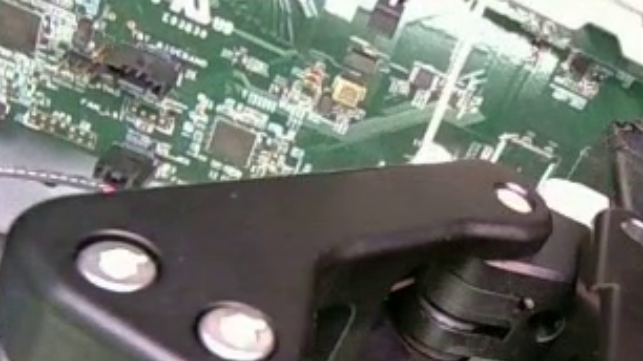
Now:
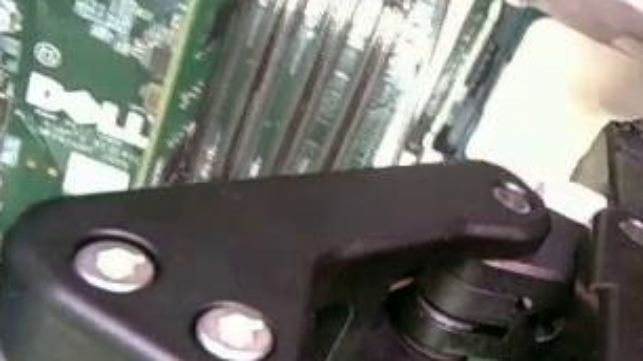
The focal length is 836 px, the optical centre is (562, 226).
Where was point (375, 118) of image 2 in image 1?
out of view
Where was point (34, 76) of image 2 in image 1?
out of view
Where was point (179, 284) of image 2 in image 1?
on the gripper
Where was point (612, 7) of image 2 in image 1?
out of view
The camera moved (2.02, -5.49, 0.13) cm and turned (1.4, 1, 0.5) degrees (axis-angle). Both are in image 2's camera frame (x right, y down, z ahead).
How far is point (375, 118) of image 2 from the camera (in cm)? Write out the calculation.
Same point in image 1: out of view, so can't triangulate
Depth by eye ≈ 18.6 cm
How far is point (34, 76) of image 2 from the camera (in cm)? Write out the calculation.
Same point in image 1: out of view, so can't triangulate
Depth by eye ≈ 18.1 cm
